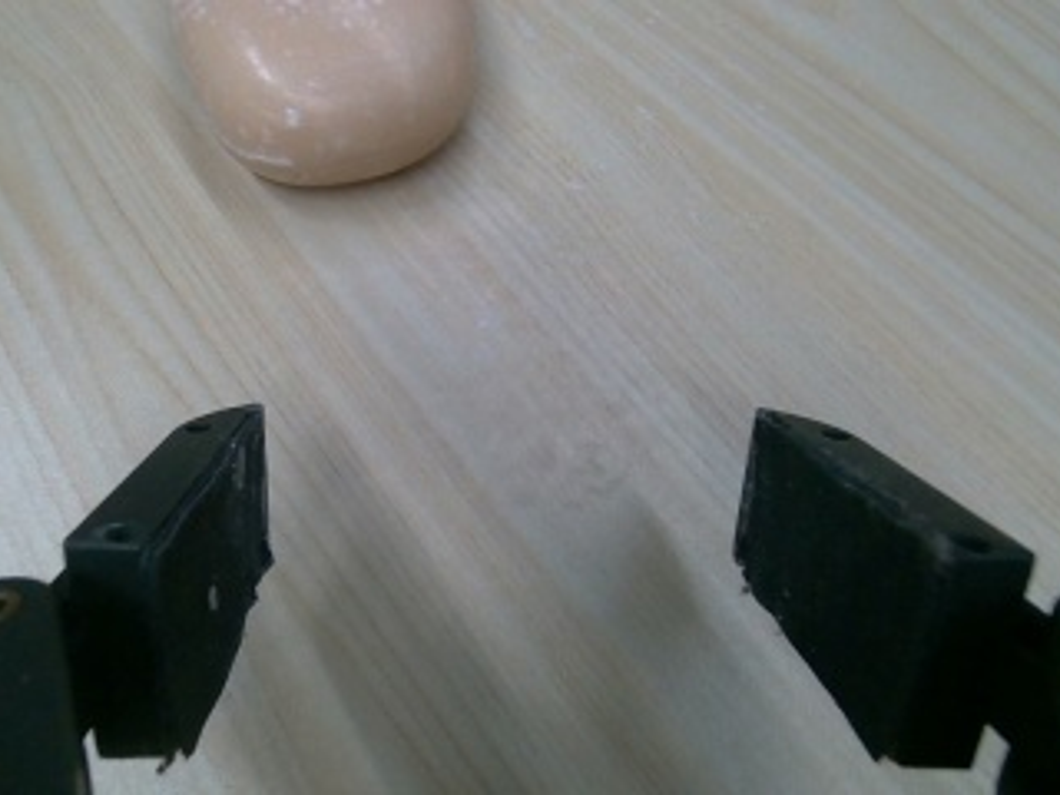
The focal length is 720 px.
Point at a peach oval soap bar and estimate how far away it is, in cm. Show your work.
Pixel: (332, 77)
Opposite edges: (200, 92), (468, 92)
Apparent size = 468 - 200 = 268 px
True size ≈ 5.0 cm
Distance = focal length · true size / apparent size = 720 · 5.0 / 268 = 13.4 cm
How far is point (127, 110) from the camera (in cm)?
15.1
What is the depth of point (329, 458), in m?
0.126
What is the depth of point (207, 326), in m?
0.134
